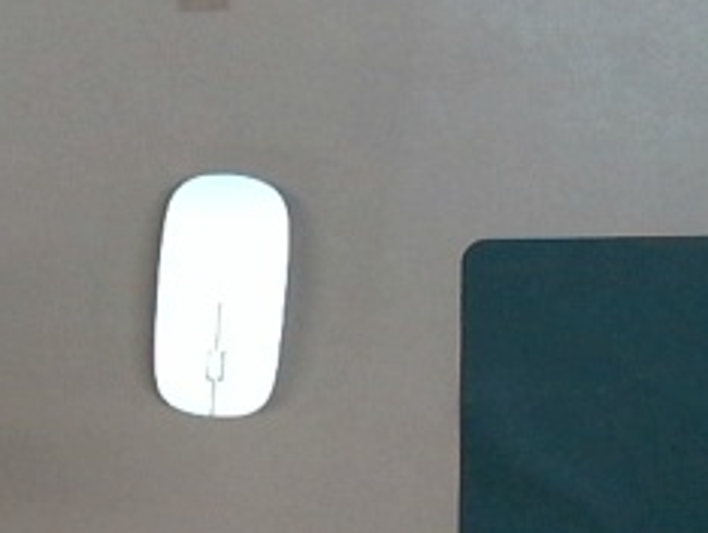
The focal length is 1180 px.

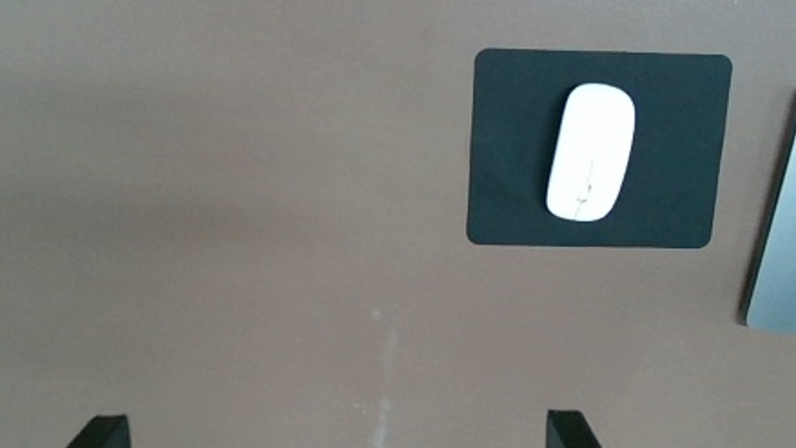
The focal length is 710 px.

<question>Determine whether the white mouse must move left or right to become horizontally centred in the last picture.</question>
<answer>left</answer>
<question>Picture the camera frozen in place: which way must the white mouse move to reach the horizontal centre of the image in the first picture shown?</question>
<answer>right</answer>
